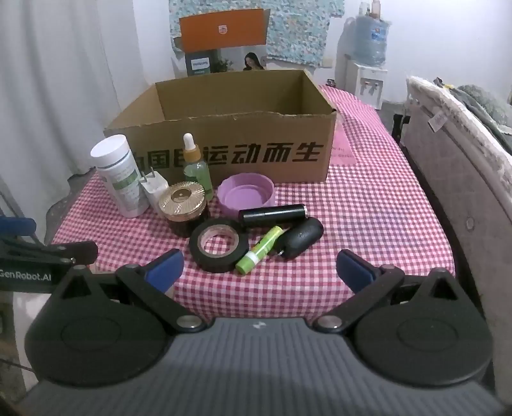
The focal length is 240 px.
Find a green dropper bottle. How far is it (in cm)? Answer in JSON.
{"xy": [196, 169], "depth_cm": 28.6}
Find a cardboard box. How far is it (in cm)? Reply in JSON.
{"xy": [269, 123], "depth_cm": 27.2}
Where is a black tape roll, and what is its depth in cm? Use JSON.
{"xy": [214, 263], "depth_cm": 23.3}
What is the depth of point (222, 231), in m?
0.271
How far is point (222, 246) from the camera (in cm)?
26.3
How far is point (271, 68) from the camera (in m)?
1.784
